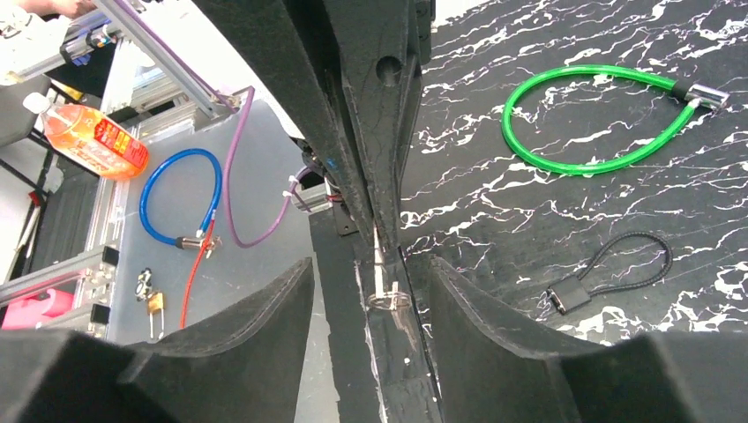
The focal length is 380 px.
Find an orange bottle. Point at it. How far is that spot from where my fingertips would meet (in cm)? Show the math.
Where the fingertips would meet: pixel (354, 260), depth ≈ 14.9 cm
Orange bottle: pixel (86, 137), depth ≈ 66.5 cm
Forward = object depth - fingertip depth = 66.5 - 14.9 = 51.6 cm
Right of the fingertips ≈ -49.8 cm
Down from the fingertips ≈ -15.6 cm
Straight-line distance = √(forward² + right² + down²) = √(51.6² + (-49.8)² + (-15.6)²) = 73.4 cm
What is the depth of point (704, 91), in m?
0.469
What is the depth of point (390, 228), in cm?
15.6
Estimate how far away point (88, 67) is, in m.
1.086
